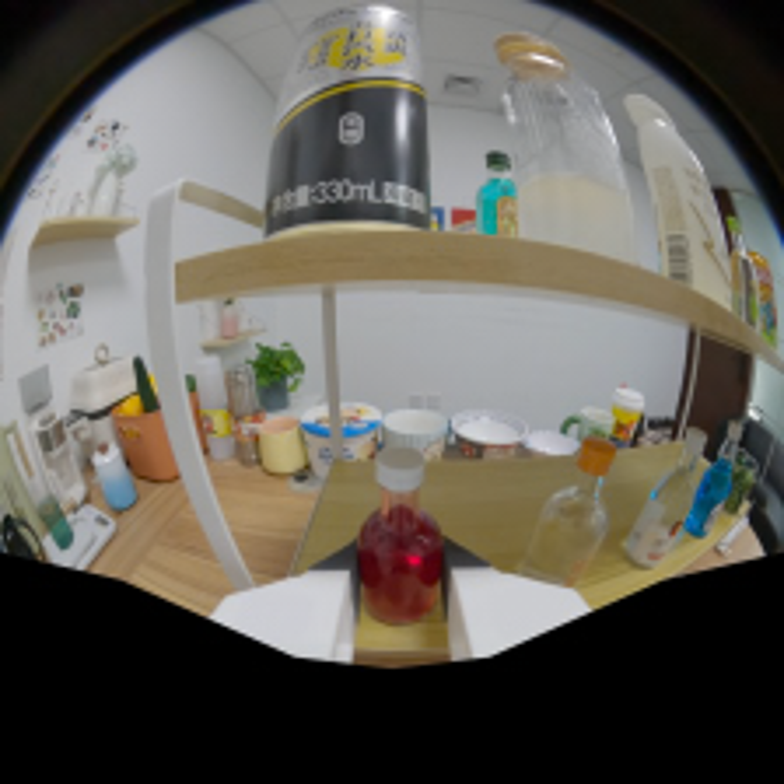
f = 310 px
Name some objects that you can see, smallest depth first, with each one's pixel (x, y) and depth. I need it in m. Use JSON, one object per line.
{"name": "clear bottle orange cap", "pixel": [596, 453], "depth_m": 0.107}
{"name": "clear glass bottle", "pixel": [565, 537], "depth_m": 0.114}
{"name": "clear glass bottle", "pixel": [498, 197], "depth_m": 0.160}
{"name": "orange container", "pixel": [145, 439], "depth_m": 0.418}
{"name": "yellow cup", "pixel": [281, 442], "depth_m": 0.510}
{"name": "yellow cup", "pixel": [628, 407], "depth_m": 0.520}
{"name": "white bottle", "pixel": [215, 418], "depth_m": 0.536}
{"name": "white bowl", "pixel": [544, 442], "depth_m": 0.567}
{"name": "white bowl", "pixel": [404, 428], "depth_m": 0.568}
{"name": "green potted plant", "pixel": [278, 369], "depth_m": 1.241}

